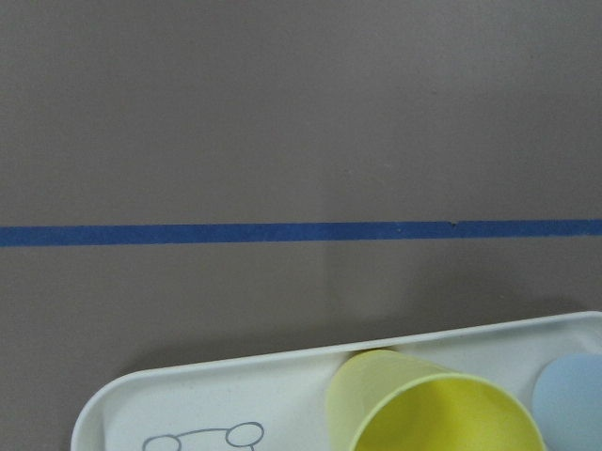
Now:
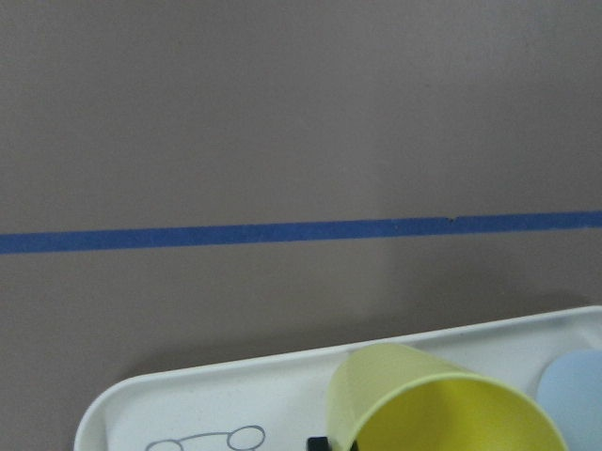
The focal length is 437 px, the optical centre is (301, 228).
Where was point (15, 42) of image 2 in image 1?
out of view
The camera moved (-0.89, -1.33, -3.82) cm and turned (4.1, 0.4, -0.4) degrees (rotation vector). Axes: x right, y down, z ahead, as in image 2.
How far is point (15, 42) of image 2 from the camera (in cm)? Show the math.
In image 1: out of view, so can't triangulate
Depth ≈ 25.4 cm
